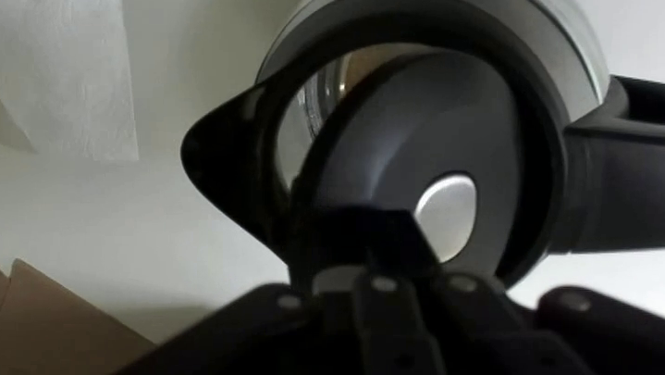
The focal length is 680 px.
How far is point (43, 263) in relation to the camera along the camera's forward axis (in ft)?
1.829

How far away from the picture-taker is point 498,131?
0.675ft

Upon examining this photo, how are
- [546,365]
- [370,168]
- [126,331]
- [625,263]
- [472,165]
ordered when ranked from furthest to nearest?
[126,331], [625,263], [472,165], [370,168], [546,365]

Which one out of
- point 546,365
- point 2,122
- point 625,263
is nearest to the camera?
point 546,365

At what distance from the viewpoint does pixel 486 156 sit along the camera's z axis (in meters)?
0.205

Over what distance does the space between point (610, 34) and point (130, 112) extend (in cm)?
32.2

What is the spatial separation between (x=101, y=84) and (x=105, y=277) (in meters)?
0.163

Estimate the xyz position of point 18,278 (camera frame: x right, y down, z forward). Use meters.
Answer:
(-0.274, 0.079, 0.567)

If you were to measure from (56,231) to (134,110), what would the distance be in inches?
5.26

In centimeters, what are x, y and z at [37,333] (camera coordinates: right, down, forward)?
(-26.2, 13.0, 58.0)

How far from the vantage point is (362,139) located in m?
0.176

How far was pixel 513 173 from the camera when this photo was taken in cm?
21.5

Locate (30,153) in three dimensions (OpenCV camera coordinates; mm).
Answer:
(-245, -28, 527)

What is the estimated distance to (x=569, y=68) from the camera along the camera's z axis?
238 millimetres

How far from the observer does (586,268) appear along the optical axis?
456mm

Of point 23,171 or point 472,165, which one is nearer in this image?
point 472,165

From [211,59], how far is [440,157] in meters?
0.310

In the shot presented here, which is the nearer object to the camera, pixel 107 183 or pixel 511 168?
pixel 511 168

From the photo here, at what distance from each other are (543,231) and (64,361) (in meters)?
0.491

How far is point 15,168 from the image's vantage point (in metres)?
0.535

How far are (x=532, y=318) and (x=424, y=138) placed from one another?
7.1 cm

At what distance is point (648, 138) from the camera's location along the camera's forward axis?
0.225 metres
